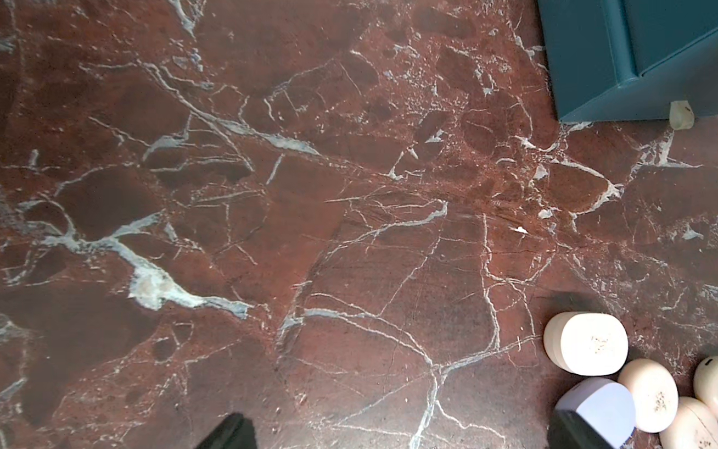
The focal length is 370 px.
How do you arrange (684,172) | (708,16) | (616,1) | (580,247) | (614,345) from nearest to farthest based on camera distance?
(708,16) → (616,1) → (614,345) → (580,247) → (684,172)

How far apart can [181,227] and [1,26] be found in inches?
5.68

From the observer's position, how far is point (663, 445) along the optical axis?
270 mm

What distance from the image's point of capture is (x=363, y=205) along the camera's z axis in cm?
25.7

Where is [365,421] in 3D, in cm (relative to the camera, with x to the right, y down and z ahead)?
(0.6, 11.8, 24.0)

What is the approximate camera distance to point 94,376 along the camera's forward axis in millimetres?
221

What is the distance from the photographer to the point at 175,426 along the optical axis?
0.224m

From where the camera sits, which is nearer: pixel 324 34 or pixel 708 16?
pixel 708 16

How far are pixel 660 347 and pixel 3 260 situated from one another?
1.495ft

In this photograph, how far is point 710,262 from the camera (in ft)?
1.003

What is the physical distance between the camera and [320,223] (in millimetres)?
250

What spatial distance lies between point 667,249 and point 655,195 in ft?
0.150

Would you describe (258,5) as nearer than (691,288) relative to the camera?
Yes

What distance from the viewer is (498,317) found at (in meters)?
0.264

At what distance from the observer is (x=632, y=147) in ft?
0.998

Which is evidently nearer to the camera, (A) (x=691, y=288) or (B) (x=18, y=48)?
(B) (x=18, y=48)

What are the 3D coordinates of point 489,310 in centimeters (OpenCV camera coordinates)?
(9.7, 5.9, 26.3)

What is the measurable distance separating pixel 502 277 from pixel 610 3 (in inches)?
7.53

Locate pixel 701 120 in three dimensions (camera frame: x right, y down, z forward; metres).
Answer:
(0.337, -0.096, 0.323)

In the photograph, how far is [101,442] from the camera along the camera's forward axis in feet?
0.713

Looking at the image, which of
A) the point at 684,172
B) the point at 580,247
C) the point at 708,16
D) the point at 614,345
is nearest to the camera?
the point at 708,16

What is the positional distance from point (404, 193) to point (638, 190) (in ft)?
0.717

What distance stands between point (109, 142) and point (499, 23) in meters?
0.292
